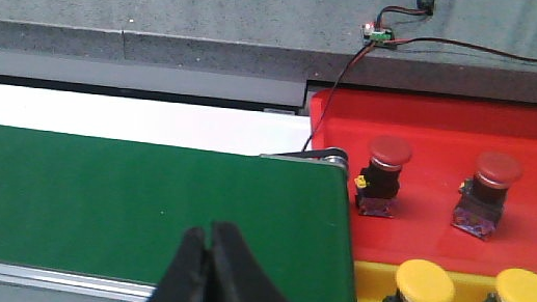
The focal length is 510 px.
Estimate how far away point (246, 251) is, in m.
0.10
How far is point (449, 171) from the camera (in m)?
0.55
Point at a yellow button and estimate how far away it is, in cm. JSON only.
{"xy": [424, 283], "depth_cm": 34.2}
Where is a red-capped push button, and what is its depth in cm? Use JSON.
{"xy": [390, 151], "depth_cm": 45.5}
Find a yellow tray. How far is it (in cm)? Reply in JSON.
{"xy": [376, 282], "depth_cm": 41.5}
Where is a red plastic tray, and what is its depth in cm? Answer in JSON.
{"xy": [448, 132], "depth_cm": 59.9}
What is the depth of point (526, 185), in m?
0.53
